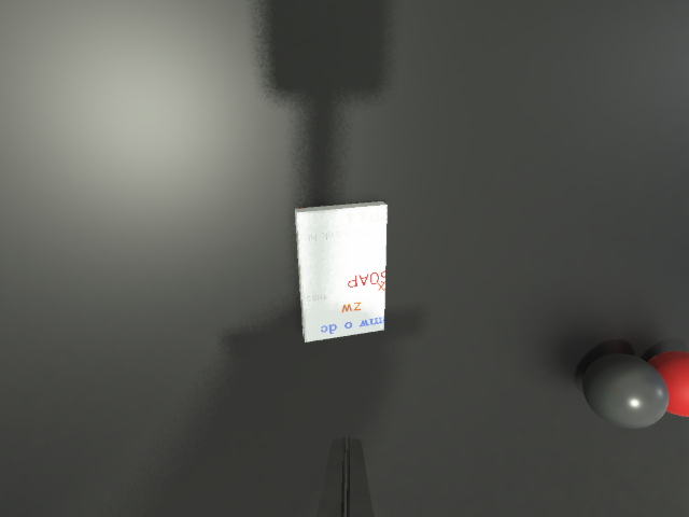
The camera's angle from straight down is 27°.
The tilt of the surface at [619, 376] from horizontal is 78°.
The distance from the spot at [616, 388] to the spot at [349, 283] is 7 in.
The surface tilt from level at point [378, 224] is 0°.
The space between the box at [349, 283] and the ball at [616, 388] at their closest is 5 in.
